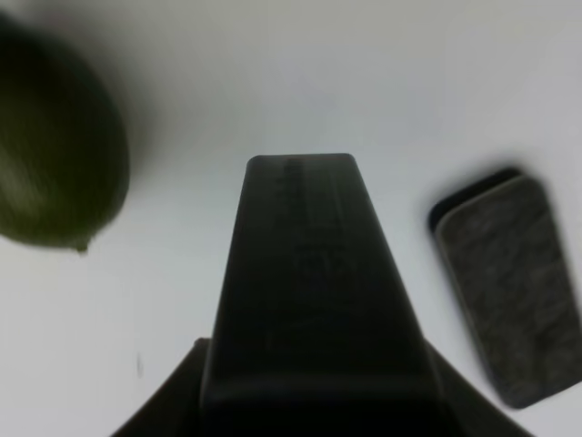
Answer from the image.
Point [242, 297] lies at roughly 8.9cm from the camera.
The distance from the camera to point [497, 28] is 23.9cm.
The depth of point [261, 46] is 23.2cm.
Point [28, 237] and point [242, 297] sit about 13.5cm from each other.
Straight-line distance, point [316, 228] to point [163, 224]: 16.0cm.
The depth of point [28, 237] is 19.4cm.
Between point [468, 182] and point [316, 228], the greater distance from the camera belongs to point [468, 182].
From the lens, point [163, 224] is about 25.7cm away.
